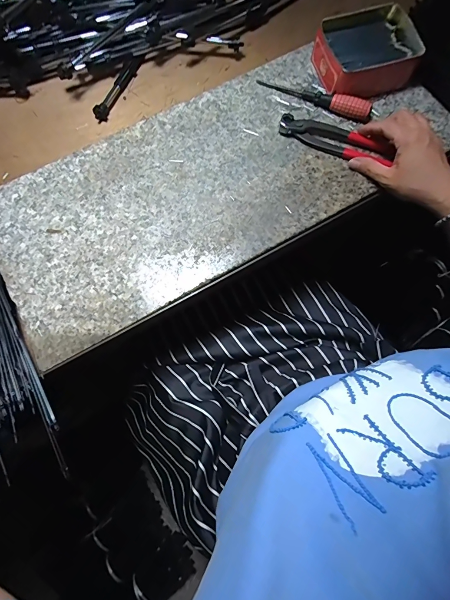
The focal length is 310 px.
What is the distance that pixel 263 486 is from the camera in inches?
7.92

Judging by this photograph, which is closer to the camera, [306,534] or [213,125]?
[306,534]

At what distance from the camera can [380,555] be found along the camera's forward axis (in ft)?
0.513

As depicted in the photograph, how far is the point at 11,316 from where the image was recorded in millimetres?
377

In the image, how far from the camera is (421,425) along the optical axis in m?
0.224

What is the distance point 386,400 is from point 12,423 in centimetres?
37.6

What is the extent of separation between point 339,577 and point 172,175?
42.4 centimetres

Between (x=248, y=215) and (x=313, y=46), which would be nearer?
(x=248, y=215)

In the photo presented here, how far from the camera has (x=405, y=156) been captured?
0.369 m

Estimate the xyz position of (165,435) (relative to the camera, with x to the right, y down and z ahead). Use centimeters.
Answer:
(-9.2, 20.9, 48.1)

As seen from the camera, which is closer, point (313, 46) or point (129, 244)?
point (129, 244)

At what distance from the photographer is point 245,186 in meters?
0.416

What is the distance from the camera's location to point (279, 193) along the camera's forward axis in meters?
0.413

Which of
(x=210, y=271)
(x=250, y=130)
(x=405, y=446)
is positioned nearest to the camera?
(x=405, y=446)

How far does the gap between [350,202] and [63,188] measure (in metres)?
0.382

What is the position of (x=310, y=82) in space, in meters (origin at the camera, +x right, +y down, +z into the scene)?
(0.125, -0.317, 0.453)

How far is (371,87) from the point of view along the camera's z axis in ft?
1.467

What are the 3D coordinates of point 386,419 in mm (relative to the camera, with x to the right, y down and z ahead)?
(123, 91, 238)

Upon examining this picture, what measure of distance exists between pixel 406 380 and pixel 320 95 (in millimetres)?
394

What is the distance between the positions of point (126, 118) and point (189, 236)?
0.231 meters

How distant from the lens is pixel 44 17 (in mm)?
470

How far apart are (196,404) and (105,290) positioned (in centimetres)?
20.8

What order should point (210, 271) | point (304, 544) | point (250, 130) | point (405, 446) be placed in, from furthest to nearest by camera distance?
1. point (250, 130)
2. point (210, 271)
3. point (405, 446)
4. point (304, 544)
